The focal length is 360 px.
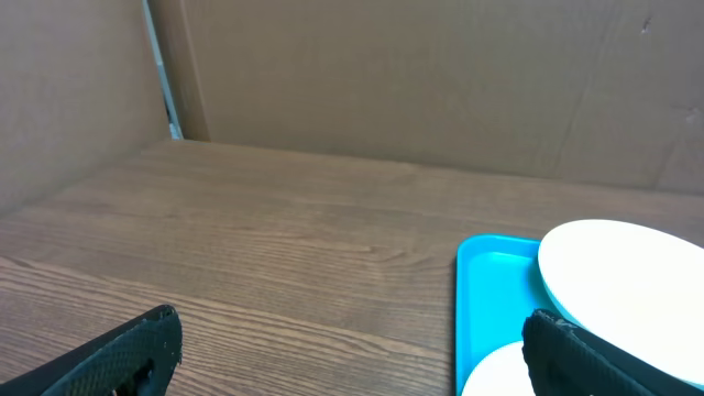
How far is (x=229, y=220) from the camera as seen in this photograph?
45.3 centimetres

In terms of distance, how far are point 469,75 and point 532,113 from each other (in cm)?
11.1

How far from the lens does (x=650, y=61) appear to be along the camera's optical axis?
459 millimetres

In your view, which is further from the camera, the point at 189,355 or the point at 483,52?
the point at 483,52

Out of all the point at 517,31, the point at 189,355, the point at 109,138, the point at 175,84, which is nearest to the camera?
the point at 189,355

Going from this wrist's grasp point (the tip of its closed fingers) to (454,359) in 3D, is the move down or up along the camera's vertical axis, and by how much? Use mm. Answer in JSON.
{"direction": "down", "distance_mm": 92}

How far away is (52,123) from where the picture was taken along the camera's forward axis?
0.51 metres

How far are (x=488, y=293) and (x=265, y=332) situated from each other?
0.21m

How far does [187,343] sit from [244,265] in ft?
0.33

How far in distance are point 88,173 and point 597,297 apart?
0.71 meters

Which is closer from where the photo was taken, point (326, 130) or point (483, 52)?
point (483, 52)

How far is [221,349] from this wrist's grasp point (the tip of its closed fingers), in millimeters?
233

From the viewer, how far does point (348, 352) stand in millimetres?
284

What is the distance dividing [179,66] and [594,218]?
74.1 cm

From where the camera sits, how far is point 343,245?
0.41 meters

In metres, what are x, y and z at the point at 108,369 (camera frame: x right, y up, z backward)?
(-0.047, -0.033, -0.068)

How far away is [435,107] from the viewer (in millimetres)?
564

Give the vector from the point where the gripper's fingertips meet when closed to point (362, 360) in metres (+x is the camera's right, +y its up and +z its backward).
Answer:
(0.008, -0.092, -0.183)

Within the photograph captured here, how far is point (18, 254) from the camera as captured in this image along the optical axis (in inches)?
15.16

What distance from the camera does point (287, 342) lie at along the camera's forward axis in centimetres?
29.0

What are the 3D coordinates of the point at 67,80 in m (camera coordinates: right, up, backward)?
(-0.423, 0.175, -0.525)

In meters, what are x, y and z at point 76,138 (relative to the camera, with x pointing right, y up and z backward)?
(-0.428, 0.094, -0.547)

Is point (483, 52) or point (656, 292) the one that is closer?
point (656, 292)

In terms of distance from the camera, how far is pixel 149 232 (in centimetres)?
42.6

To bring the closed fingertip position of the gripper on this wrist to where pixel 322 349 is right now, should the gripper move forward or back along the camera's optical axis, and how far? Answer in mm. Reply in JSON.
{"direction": "forward", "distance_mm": 190}

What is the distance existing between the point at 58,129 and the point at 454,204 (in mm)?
585

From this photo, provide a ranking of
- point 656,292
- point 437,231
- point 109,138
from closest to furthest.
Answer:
point 656,292 < point 437,231 < point 109,138
